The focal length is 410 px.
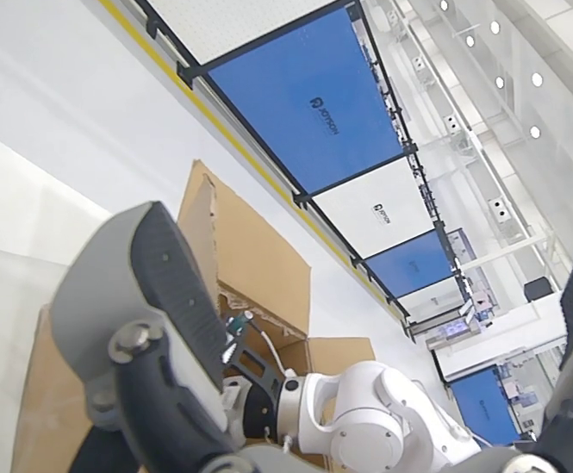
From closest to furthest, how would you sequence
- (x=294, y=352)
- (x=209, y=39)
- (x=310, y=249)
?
(x=294, y=352) → (x=209, y=39) → (x=310, y=249)

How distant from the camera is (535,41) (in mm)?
6105

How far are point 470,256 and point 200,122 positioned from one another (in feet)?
18.658

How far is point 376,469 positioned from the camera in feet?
1.323

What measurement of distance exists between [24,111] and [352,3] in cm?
183.0

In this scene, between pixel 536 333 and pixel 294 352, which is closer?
pixel 294 352

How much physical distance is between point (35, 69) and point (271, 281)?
144.2 cm

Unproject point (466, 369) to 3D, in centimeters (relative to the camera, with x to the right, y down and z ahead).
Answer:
(282.4, 214.6, 621.8)

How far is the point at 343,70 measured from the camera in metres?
2.763

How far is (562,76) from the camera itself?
19.173ft

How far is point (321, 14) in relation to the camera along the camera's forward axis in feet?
7.987

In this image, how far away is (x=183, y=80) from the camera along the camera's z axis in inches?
104.51

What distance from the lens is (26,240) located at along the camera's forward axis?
0.502 m

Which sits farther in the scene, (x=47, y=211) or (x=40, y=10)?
(x=40, y=10)

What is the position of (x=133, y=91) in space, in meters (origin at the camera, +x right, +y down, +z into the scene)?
(-0.721, -0.691, 2.099)

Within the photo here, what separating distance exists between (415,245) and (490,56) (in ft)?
17.244

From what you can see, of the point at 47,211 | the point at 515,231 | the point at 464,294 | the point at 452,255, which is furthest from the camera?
the point at 515,231

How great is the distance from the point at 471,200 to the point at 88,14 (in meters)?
6.712

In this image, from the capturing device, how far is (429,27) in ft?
25.464

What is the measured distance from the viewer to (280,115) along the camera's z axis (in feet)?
9.957

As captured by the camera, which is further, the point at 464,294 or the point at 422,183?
the point at 464,294

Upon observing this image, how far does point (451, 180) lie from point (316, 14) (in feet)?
18.506

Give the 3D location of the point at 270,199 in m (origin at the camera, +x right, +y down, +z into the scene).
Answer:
(-0.119, -0.284, 3.254)
